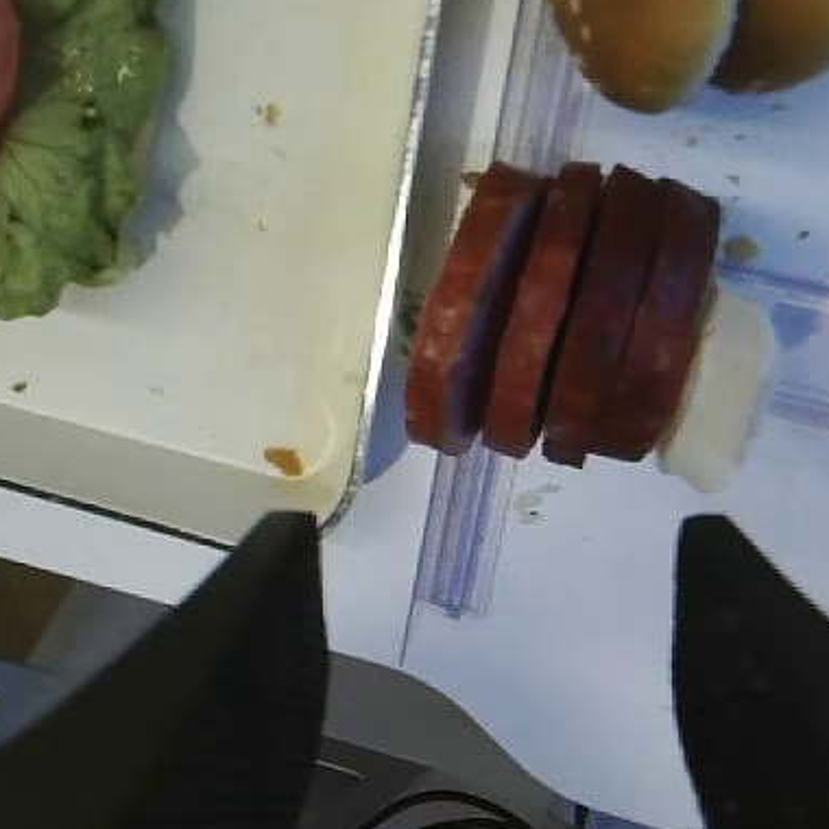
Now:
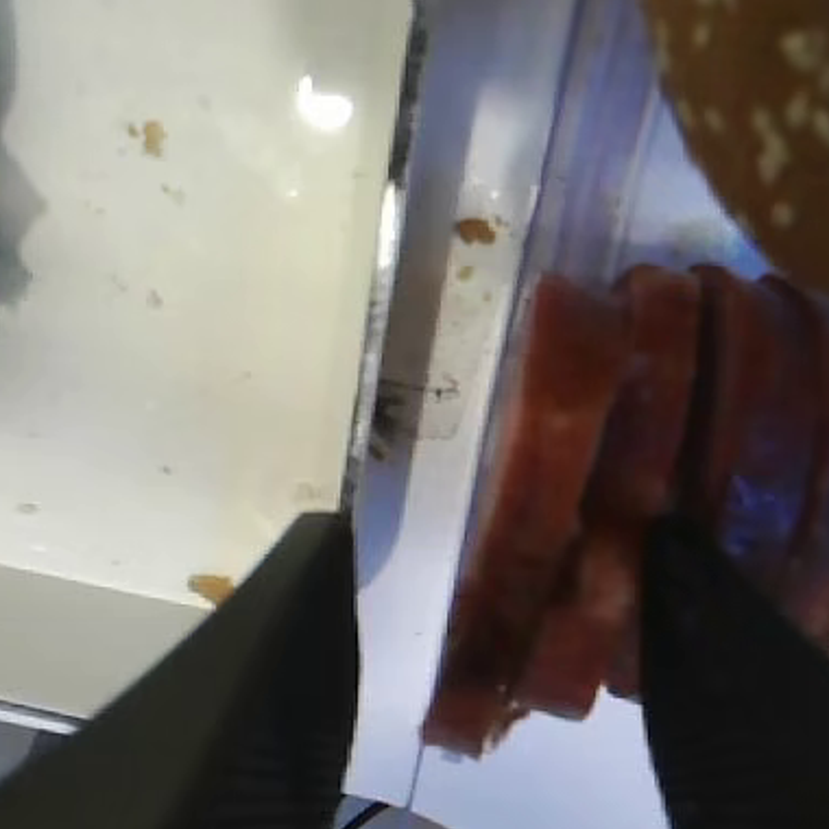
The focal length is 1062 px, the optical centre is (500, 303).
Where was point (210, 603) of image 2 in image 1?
[278, 471]
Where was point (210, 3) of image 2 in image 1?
[313, 26]
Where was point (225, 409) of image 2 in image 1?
[301, 312]
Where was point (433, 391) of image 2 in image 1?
hidden
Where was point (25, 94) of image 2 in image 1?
[195, 87]
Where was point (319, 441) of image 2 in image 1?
[363, 338]
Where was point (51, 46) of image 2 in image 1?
[215, 56]
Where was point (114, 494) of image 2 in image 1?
[219, 381]
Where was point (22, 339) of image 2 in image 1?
[171, 259]
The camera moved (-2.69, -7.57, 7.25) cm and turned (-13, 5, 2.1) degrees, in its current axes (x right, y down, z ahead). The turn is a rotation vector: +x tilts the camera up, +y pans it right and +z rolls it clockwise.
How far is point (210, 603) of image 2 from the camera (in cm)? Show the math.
In image 1: (278, 471)
Lens distortion: small
Without the rotation = (278, 471) rotated by (13, -5, -2.1) degrees = (184, 239)
Parallax in y = 239 - 603 = -364 px
Pixels from centre = 239 - 303 = -64 px
Depth = (focal length * move down - pixels from centre * move ahead) / parallax = (1062 * (-7.57) - (-64) * 7.25) / (-364) = (-8039.34 - (-464)) / (-364) = -7575.34 / (-364) = 20.8 cm
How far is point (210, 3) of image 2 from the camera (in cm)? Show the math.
In image 1: (313, 26)
Lens distortion: small
Without the rotation = (313, 26) rotated by (13, -5, -2.1) degrees = (177, -252)
Parallax in y = -252 - 3 = -255 px
Pixels from centre = -252 - 303 = -555 px
Depth = (focal length * move down - pixels from centre * move ahead) / parallax = (1062 * (-7.57) - (-555) * 7.25) / (-255) = (-8039.34 - (-4023.75)) / (-255) = -4015.59 / (-255) = 15.7 cm
